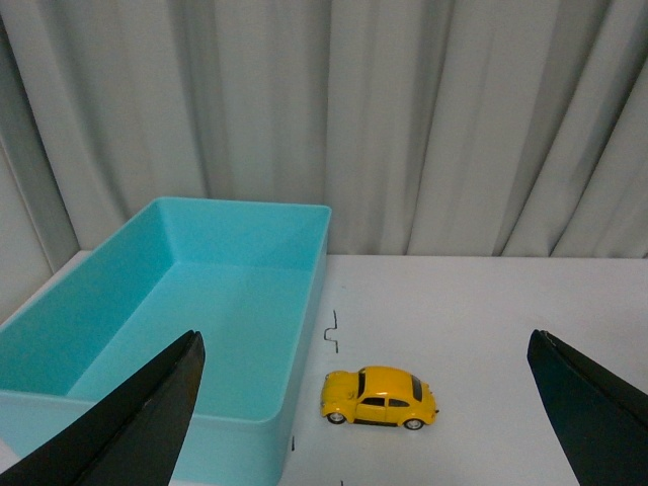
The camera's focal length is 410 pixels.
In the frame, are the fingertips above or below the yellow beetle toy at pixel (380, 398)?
above
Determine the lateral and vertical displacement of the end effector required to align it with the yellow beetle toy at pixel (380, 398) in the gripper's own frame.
right 1.6 in; down 8.7 in
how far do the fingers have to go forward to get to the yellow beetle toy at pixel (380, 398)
6.4 in
